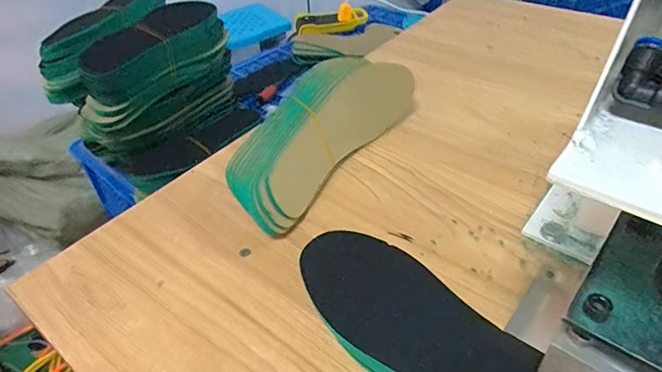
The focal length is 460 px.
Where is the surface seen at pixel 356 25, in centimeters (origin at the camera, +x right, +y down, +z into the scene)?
(7.3, -46.7, 133.3)

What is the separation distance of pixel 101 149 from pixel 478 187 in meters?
0.645

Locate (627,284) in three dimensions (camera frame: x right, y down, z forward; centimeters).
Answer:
(15.0, 5.0, 23.2)

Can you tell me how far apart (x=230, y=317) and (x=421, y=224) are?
19.7 cm

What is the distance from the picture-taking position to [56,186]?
1318 millimetres

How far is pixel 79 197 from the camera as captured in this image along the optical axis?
1311 mm

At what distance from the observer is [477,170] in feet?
1.677

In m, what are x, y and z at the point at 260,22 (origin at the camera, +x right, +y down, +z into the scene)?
(-0.243, -0.558, 1.570)

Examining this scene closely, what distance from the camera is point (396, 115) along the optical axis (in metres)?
0.559

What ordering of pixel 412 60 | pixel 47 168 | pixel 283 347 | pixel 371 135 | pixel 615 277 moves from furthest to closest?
pixel 47 168, pixel 412 60, pixel 371 135, pixel 283 347, pixel 615 277

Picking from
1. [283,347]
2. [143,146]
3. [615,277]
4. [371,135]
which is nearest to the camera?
[615,277]

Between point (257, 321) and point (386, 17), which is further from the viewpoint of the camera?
point (386, 17)

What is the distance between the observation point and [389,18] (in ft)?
4.529

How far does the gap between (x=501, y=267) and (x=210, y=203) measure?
0.966 ft

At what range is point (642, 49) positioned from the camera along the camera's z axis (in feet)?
0.649

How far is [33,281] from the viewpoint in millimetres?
437

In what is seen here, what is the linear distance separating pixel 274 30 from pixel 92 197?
0.815 meters

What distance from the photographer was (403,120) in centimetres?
57.4

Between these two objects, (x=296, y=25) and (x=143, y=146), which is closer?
(x=143, y=146)

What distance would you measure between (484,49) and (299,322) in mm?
545

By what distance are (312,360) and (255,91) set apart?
91.9 centimetres

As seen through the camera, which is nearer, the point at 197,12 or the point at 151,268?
the point at 151,268

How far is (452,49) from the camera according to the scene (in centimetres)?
72.7
